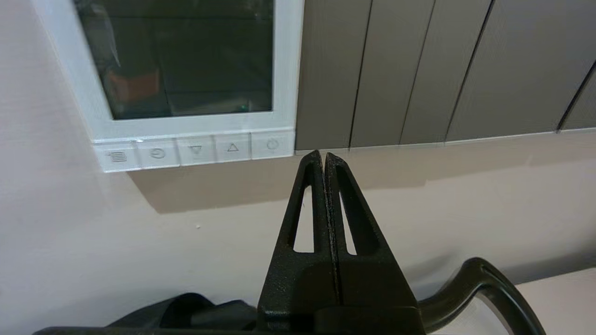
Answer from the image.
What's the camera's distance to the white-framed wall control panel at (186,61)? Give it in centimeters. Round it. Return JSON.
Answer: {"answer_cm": 11}
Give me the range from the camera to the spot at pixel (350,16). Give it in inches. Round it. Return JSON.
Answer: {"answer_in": 5}
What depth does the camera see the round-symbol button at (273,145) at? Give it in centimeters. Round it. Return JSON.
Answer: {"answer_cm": 14}
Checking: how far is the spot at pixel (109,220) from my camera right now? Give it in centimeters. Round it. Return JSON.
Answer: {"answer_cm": 17}
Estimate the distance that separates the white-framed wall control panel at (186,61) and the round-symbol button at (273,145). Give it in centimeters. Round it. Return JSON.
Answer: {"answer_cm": 5}
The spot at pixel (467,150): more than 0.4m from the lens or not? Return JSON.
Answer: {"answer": false}
